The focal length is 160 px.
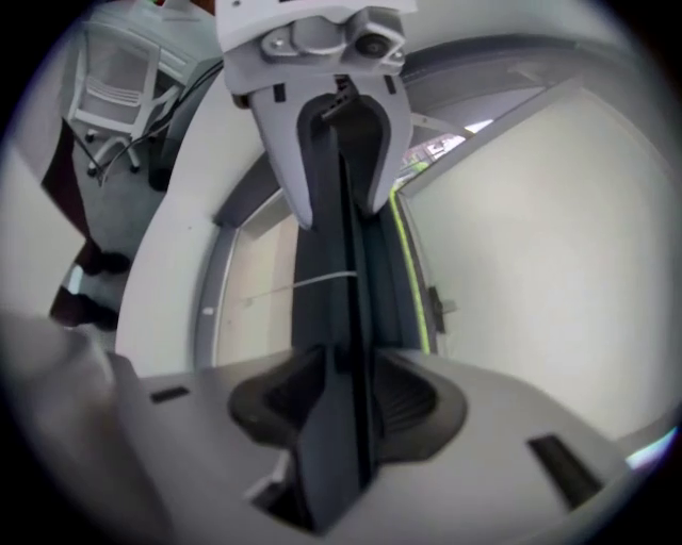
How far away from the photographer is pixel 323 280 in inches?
5.73

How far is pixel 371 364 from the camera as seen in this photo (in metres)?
0.107

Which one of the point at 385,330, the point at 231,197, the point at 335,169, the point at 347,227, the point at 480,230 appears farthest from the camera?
the point at 231,197

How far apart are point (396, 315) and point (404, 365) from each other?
4.4cm

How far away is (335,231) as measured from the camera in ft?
0.489

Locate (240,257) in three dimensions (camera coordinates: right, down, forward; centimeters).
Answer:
(-50.0, -5.4, 68.6)

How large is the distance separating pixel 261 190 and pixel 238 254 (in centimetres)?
34.4

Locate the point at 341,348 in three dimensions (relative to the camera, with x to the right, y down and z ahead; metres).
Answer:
(-0.003, 0.061, 0.115)

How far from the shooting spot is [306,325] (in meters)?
0.150

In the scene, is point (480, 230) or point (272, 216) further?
point (272, 216)

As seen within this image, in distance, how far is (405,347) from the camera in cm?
10.5

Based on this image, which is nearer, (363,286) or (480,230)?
(363,286)

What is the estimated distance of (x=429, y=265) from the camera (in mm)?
401

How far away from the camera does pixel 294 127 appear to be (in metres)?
0.073

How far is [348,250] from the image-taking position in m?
0.139

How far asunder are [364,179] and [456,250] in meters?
0.350

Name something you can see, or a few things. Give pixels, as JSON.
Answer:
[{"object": "thin cord", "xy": [333, 275]}]
